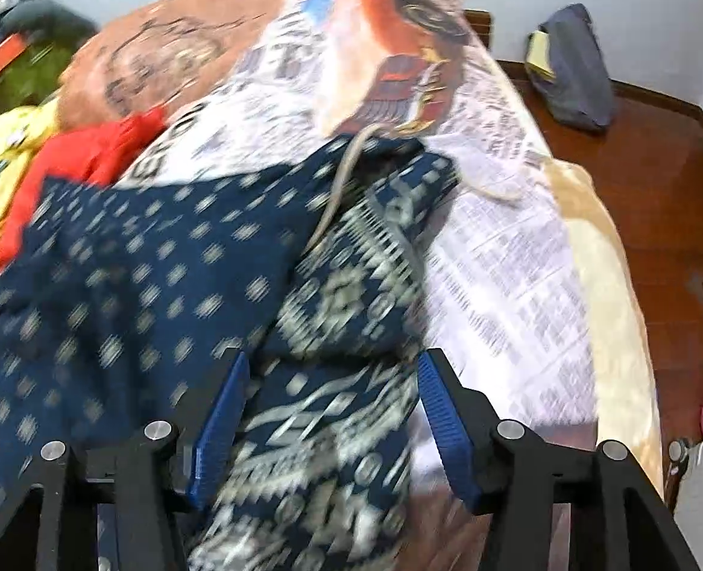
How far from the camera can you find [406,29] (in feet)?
1.55

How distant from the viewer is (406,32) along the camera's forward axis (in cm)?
47.0

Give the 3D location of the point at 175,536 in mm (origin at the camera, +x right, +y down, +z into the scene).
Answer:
(-30, 45, 49)

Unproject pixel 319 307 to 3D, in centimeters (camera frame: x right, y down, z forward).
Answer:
(-1.8, 1.2, 20.6)

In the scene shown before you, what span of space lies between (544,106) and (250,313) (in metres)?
1.42

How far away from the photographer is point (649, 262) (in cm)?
80.2

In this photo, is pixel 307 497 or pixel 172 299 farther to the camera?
pixel 172 299

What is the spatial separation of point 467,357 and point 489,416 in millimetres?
127

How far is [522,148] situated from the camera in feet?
1.04

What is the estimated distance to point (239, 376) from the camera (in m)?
0.10

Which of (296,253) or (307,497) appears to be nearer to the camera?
(307,497)

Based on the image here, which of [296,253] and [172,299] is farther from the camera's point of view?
[296,253]

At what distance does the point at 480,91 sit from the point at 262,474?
1.538ft

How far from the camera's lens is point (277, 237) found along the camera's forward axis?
0.23 meters

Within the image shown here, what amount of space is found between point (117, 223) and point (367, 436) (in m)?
0.23

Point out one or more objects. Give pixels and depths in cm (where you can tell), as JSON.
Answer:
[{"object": "wooden floor", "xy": [655, 181]}, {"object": "dark bag", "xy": [577, 67], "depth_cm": 95.3}, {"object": "printed bedsheet", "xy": [510, 278], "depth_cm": 22.8}]

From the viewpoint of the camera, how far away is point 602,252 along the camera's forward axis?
0.25m

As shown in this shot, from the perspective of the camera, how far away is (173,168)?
30.6cm
